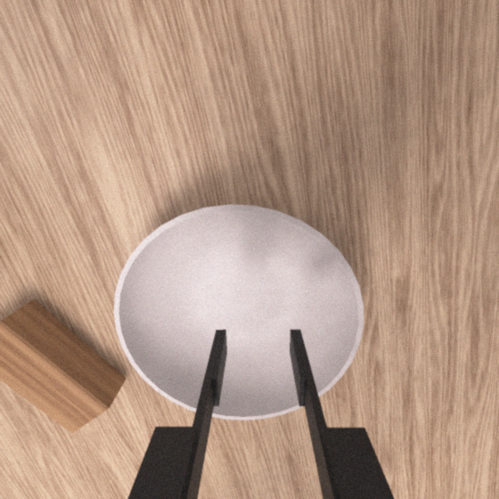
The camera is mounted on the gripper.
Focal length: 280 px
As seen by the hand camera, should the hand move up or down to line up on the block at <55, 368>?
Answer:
down
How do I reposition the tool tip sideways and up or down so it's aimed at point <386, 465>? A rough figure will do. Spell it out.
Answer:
right: twelve centimetres; down: eighteen centimetres
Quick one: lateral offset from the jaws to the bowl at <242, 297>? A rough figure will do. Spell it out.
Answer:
left: one centimetre
